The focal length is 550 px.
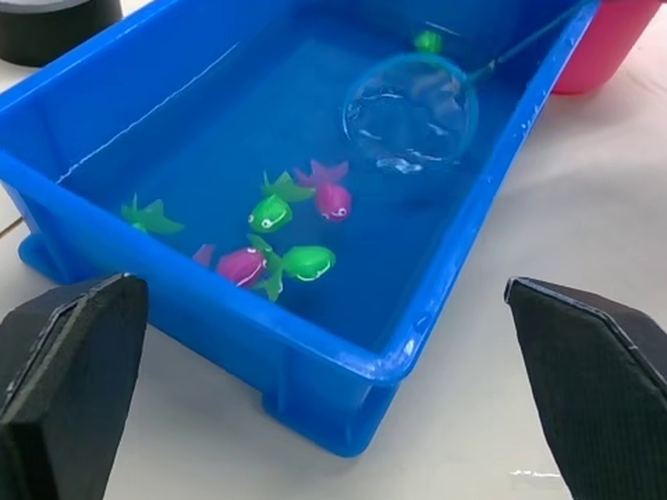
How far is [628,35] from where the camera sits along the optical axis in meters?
0.350

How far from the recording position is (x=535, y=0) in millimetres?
326

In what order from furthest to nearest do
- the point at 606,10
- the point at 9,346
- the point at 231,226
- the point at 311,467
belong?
the point at 606,10
the point at 231,226
the point at 311,467
the point at 9,346

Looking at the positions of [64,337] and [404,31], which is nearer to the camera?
[64,337]

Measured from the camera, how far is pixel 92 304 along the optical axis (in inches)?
2.98

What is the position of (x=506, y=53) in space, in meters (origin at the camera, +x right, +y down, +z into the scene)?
(0.107, -0.122, 0.347)

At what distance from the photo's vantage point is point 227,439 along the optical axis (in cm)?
21.3

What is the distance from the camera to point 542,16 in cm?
32.8

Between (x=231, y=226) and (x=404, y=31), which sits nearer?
(x=231, y=226)

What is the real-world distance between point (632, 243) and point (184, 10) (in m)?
0.272

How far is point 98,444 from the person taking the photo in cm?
7.3

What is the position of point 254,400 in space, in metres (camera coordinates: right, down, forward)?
(-0.033, 0.062, 0.223)

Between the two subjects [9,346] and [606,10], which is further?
[606,10]

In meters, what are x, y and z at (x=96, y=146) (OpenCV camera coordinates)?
(-0.115, -0.050, 0.261)

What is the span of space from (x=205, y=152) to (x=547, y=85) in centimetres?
17.2

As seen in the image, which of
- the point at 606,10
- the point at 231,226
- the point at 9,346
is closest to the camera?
the point at 9,346

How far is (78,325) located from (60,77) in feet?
0.630

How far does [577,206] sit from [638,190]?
0.164 ft

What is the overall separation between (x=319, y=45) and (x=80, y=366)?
34.8cm

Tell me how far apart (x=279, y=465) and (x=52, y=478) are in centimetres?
16.1

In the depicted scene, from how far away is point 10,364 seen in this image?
62mm

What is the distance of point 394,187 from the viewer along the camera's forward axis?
290mm

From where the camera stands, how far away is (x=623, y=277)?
0.292 metres
